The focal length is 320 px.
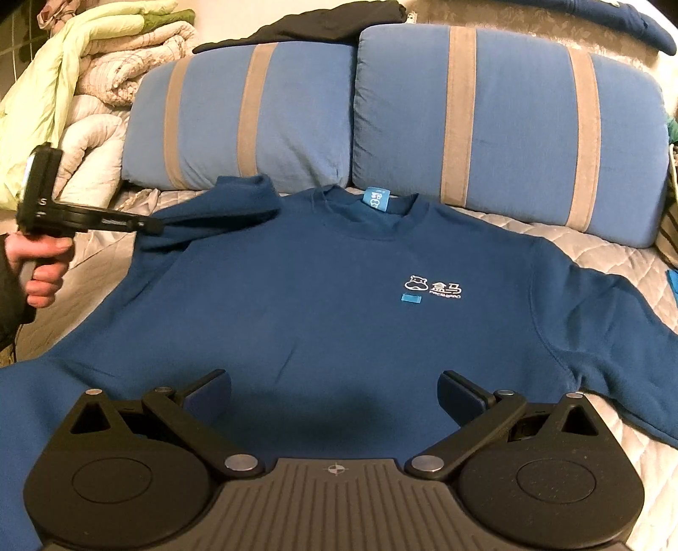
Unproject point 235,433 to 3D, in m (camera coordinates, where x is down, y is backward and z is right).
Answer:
(0.101, -0.212, -0.075)

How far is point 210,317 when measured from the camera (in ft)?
1.013

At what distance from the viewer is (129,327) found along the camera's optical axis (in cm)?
29.9

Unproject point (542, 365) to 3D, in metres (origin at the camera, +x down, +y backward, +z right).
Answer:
(0.057, -0.221, 0.171)

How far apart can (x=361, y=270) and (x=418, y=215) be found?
14.1cm

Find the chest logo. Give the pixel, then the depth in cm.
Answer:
(432, 288), 33.9 cm

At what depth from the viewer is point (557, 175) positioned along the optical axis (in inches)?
14.88

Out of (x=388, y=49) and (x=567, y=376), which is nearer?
(x=567, y=376)

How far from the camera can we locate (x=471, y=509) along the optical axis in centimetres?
4.2

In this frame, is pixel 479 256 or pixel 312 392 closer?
pixel 312 392

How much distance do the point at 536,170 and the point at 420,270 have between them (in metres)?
0.264

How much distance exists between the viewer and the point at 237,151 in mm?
556

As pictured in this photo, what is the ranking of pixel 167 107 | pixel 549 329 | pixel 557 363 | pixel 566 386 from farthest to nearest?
1. pixel 167 107
2. pixel 549 329
3. pixel 557 363
4. pixel 566 386

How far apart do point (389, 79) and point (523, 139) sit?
234 millimetres

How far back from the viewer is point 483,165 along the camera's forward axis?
0.425m

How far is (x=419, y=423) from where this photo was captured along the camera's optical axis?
21.1cm

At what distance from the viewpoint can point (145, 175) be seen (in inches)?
24.63

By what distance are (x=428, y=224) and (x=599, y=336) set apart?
27.6 centimetres
